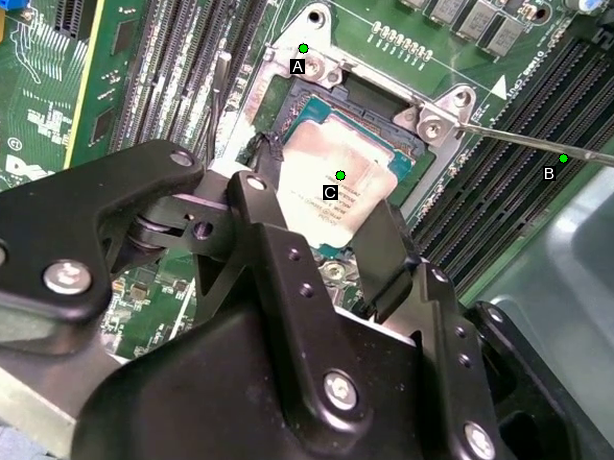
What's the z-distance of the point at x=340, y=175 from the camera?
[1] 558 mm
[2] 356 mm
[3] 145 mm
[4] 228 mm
[3] 145 mm
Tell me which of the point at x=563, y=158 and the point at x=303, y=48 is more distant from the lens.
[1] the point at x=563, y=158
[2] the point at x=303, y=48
[1] the point at x=563, y=158
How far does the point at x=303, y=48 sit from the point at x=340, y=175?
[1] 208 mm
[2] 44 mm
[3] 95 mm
[2] 44 mm
